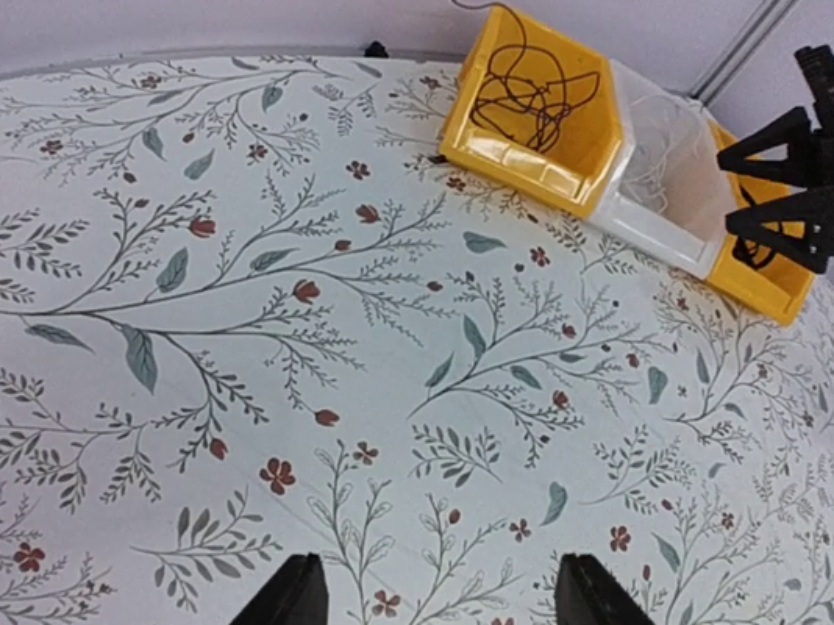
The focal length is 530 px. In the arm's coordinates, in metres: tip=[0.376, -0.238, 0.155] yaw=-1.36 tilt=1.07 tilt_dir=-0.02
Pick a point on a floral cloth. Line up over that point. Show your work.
Floral cloth: pixel (252, 333)
Going straight down, the gripper lands at: (313, 595)
Offset right in the image ≈ -0.045 m
Offset up in the image ≈ 0.128 m
Image right, in the arm's axes = (cos(yaw), sin(yaw)) = (cos(-1.36), sin(-1.36)) = (0.209, -0.978)
Image up, in the arm's axes = (-sin(yaw), cos(yaw)) = (0.978, 0.209)
Move = offset right * image right + offset up * image up = -0.045 * (0.209, -0.978) + 0.128 * (0.978, 0.209) = (0.116, 0.071) m
Goal = tip + move = (0.376, -0.238) + (0.116, 0.071) = (0.492, -0.167) m
Length of the move = sqrt(0.116^2 + 0.071^2) = 0.136 m
Already lined up (within 0.02 m)? 0.136 >= 0.02, so no
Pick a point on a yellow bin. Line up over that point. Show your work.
Yellow bin: pixel (567, 177)
Going straight down, the gripper lands at: (313, 595)
Offset right in the image ≈ 0.139 m
Offset up in the image ≈ 0.273 m
Image right, in the arm's axes = (cos(yaw), sin(yaw)) = (cos(-1.36), sin(-1.36)) = (0.209, -0.978)
Image up, in the arm's axes = (-sin(yaw), cos(yaw)) = (0.978, 0.209)
Move = offset right * image right + offset up * image up = 0.139 * (0.209, -0.978) + 0.273 * (0.978, 0.209) = (0.296, -0.079) m
Goal = tip + move = (0.376, -0.238) + (0.296, -0.079) = (0.672, -0.317) m
Length of the move = sqrt(0.296^2 + (-0.079)^2) = 0.306 m
Already lined up (within 0.02 m)? 0.306 >= 0.02, so no
